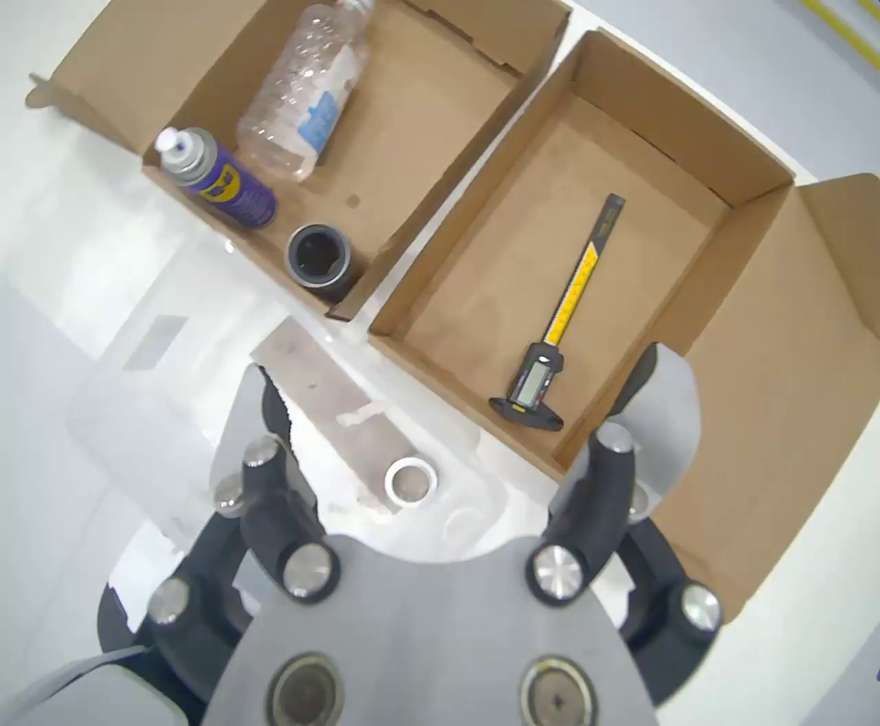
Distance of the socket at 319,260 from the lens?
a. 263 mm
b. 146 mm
a.
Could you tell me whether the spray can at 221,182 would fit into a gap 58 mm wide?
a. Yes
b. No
a.
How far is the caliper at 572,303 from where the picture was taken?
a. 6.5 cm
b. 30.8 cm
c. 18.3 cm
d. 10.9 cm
b.
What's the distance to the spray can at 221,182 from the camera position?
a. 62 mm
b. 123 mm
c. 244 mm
c.
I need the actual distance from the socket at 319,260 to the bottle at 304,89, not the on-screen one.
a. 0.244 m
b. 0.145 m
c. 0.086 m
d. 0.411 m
b.
